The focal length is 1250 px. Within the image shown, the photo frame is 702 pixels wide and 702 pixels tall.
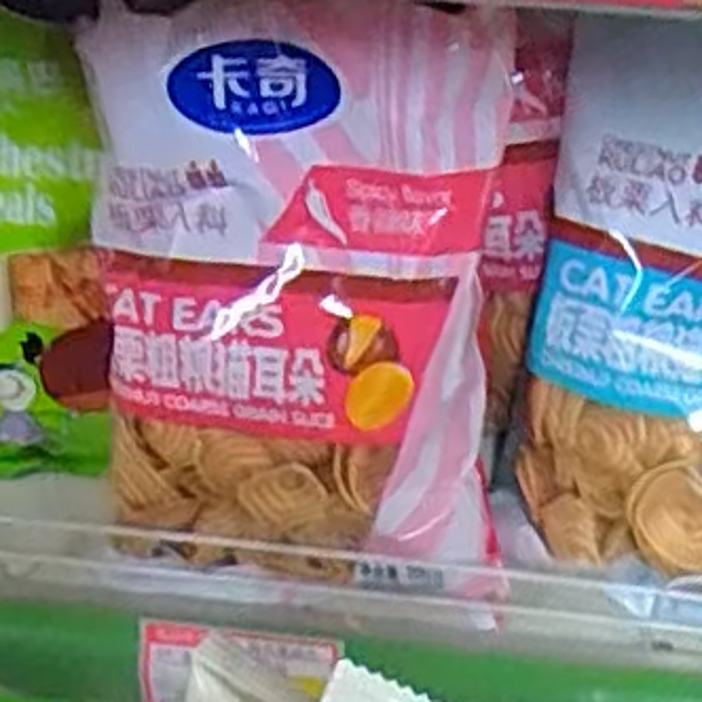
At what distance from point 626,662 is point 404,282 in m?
0.161

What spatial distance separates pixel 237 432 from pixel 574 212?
132 millimetres

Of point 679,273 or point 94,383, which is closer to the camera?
point 679,273

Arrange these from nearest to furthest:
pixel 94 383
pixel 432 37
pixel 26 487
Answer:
pixel 432 37 < pixel 94 383 < pixel 26 487

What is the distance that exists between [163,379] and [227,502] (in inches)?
2.03

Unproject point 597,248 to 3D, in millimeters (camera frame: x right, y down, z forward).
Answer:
(80, -33, 403)

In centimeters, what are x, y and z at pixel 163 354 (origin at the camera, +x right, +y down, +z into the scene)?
(-5.9, 0.1, 41.0)

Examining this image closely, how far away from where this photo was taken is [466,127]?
1.223ft

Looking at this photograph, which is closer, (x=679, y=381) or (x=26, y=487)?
(x=679, y=381)

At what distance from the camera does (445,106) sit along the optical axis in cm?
37.0

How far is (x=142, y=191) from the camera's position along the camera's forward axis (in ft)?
1.302

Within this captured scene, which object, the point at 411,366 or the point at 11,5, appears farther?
the point at 11,5

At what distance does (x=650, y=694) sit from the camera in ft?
1.445

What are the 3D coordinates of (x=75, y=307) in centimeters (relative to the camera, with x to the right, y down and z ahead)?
(-9.8, -1.6, 46.5)

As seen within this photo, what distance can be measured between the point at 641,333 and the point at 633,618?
0.335 ft

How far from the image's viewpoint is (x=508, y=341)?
45.7 cm

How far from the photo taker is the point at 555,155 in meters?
0.431

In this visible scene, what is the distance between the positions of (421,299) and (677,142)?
0.099m

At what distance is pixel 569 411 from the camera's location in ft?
1.385

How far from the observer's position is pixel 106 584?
463 millimetres

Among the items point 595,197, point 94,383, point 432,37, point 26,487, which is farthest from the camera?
point 26,487

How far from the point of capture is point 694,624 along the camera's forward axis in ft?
1.400

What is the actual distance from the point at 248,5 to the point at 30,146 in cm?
11.5
